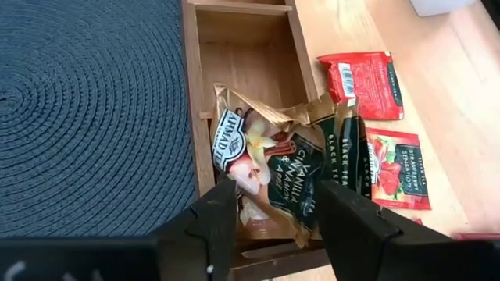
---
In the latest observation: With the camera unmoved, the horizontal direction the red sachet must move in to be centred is left.
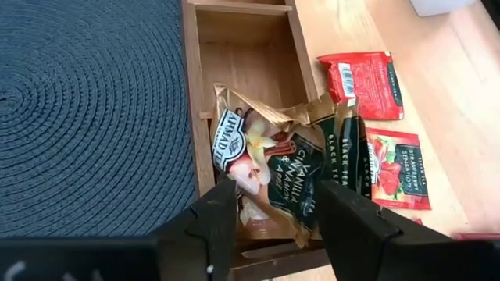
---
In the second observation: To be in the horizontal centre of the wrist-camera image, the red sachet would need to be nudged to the left.
